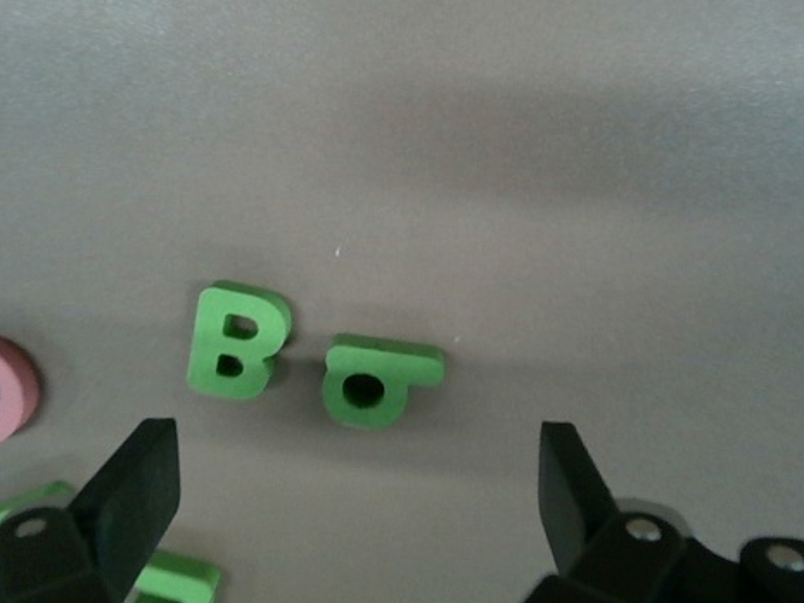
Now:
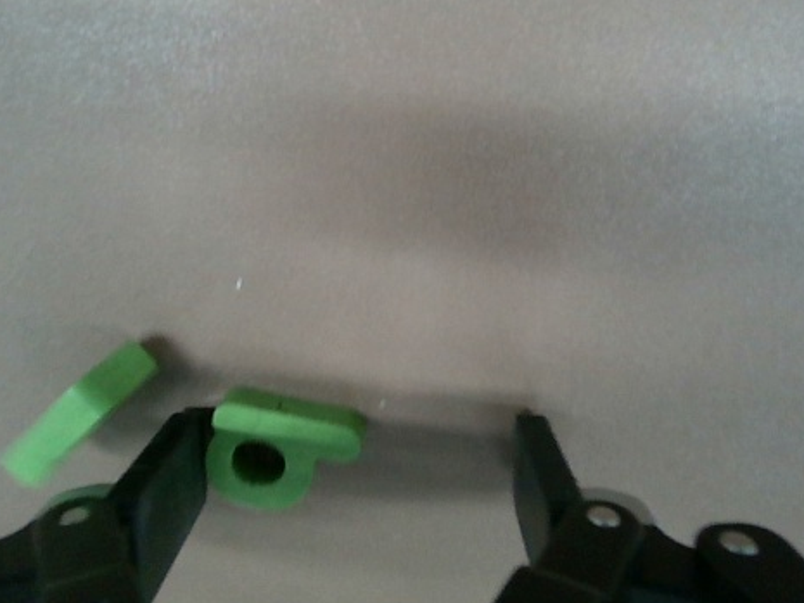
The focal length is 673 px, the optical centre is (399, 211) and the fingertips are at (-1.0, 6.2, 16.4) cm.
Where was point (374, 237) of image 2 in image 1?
[443, 206]
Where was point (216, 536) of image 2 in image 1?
[331, 452]
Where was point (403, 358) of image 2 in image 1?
[473, 301]
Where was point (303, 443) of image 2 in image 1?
[398, 372]
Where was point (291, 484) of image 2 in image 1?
[390, 406]
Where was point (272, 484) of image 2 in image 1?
[375, 407]
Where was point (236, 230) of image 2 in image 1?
[333, 210]
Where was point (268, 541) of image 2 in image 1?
[373, 454]
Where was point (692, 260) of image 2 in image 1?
[697, 206]
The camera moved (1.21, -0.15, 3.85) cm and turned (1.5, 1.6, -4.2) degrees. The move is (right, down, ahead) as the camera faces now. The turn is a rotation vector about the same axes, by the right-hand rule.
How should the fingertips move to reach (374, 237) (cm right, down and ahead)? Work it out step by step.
Same point in image 1: (443, 206)
Lens distortion: small
Without the rotation = (443, 206) rotated by (-1.5, -1.6, 4.2) degrees = (424, 226)
Parallax in x = 424 - 374 = 50 px
Pixels from centre = 424 - 399 = 25 px
Depth = (focal length × move right - pixels from centre × move ahead) / parallax = (673 × 1.21 - 25 × 3.85) / 50 = (814.33 - 96.25) / 50 = 718.08 / 50 = 14.4 cm
Right of the camera = (x - centre x) × depth / focal length = (374 - 399) × 14.4 / 673 = -0.5 cm
Down from the camera = (y - centre y) × depth / focal length = (237 - 211) × 14.4 / 673 = 0.6 cm
From the fingertips = (right, down, depth) - fingertips = (-0.5, 0.6, 14.4) - (-1.0, 6.2, 16.4) = (0.5, -5.6, -2.0) cm
Between the fingers? no
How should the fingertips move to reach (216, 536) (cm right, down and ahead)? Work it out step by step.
Same point in image 1: (331, 452)
Lens distortion: small
Without the rotation = (331, 452) rotated by (-1.5, -1.6, 4.2) degrees = (293, 467)
Parallax in x = 293 - 216 = 77 px
Pixels from centre = 293 - 399 = -106 px
Depth = (focal length × move right - pixels from centre × move ahead) / parallax = (673 × 1.21 - (-106) × 3.85) / 77 = (814.33 - (-408.1)) / 77 = 1222.43 / 77 = 15.9 cm
Right of the camera = (x - centre x) × depth / focal length = (216 - 399) × 15.9 / 673 = -4.3 cm
Down from the camera = (y - centre y) × depth / focal length = (536 - 211) × 15.9 / 673 = 7.7 cm
From the fingertips = (right, down, depth) - fingertips = (-4.3, 7.7, 15.9) - (-1.0, 6.2, 16.4) = (-3.3, 1.5, -0.5) cm
Between the fingers? maybe
